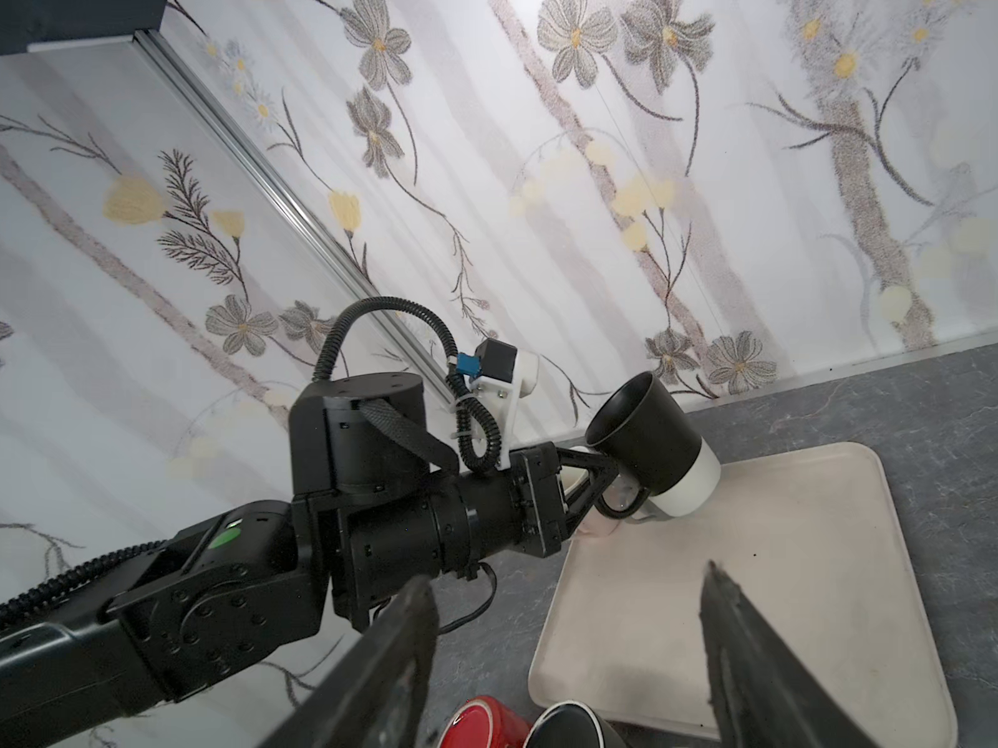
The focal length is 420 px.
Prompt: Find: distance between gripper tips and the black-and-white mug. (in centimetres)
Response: Around 26.5 centimeters to the black-and-white mug.

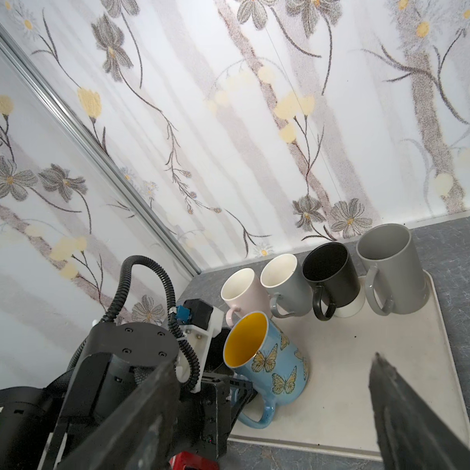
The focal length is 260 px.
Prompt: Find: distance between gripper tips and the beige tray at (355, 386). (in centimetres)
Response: Around 35.2 centimeters to the beige tray at (355, 386).

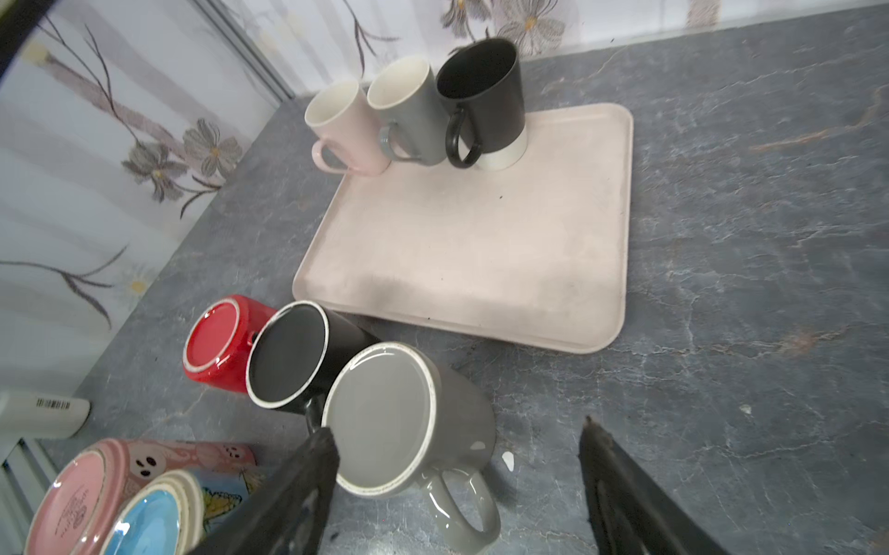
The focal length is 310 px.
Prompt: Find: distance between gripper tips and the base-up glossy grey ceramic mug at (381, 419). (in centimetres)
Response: Around 9.6 centimeters to the base-up glossy grey ceramic mug at (381, 419).

